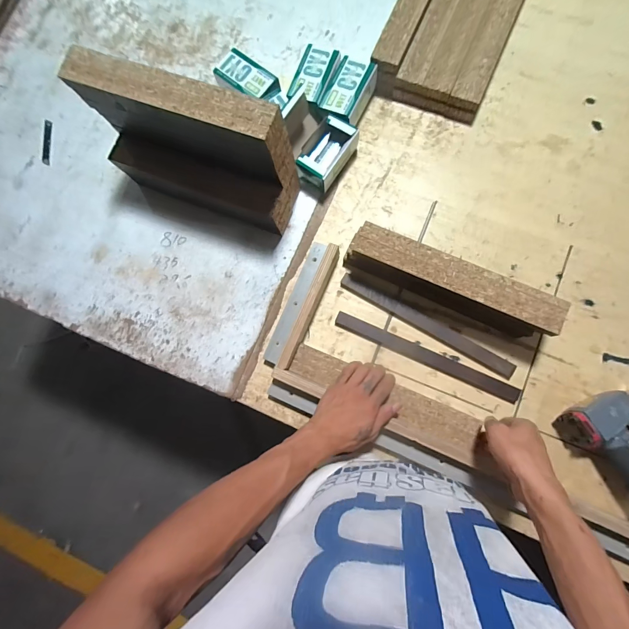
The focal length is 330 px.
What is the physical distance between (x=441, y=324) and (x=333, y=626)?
0.441 m

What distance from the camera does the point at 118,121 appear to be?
1.762ft

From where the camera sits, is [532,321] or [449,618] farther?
[532,321]

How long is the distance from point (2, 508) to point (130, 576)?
5.036ft

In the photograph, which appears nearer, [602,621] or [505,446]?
[602,621]

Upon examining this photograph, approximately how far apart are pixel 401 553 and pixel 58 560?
66.73 inches

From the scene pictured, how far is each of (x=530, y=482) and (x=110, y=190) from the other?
2.627 ft

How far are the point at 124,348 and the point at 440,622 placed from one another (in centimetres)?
58.6

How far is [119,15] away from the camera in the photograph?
0.679 meters

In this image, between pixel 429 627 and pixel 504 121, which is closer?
pixel 429 627

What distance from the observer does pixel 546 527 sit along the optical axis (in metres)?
0.334

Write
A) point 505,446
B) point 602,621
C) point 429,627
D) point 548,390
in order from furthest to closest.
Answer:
point 548,390
point 505,446
point 602,621
point 429,627

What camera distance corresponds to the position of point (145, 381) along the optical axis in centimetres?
147.8

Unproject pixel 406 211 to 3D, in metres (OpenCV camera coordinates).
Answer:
(0.162, -0.183, 0.577)

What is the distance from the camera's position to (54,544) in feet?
4.247

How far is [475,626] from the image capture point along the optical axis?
0.177 metres

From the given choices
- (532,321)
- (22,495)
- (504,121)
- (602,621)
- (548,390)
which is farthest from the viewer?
(22,495)

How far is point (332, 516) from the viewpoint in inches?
10.67

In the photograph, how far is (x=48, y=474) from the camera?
1327 millimetres

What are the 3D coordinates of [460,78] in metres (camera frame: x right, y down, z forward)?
(0.248, -0.399, 0.553)

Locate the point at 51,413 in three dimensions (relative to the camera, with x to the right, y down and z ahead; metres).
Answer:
(-1.096, 0.411, 1.362)

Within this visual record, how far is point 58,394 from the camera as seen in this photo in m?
1.363

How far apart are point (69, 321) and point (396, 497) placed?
2.022 feet
